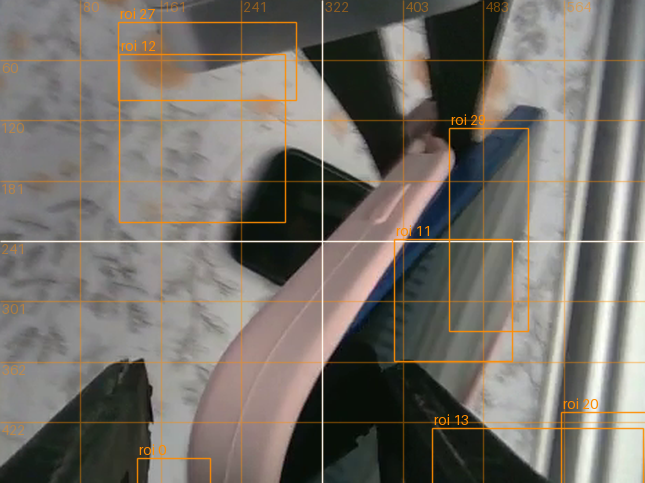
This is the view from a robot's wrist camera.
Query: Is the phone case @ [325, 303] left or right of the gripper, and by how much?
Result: I'd say 0.4 inches to the right.
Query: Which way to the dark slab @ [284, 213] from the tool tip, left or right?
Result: Should be right.
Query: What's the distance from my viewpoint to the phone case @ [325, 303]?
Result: 3.7 inches, roughly.
